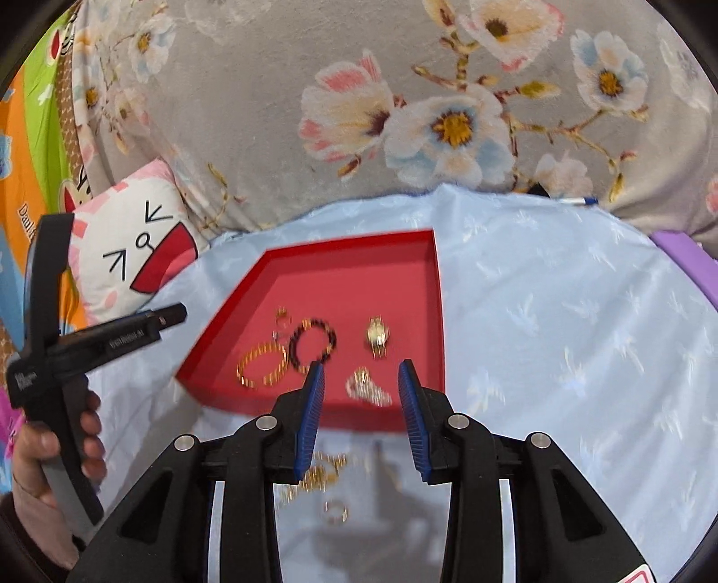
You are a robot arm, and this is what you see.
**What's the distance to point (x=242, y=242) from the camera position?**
I'd say 53.4 cm.

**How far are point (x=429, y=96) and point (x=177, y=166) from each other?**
Straight line: 58.8 cm.

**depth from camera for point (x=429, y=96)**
Maybe 33.2 cm.

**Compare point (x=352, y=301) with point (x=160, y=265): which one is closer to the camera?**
Closer: point (x=352, y=301)

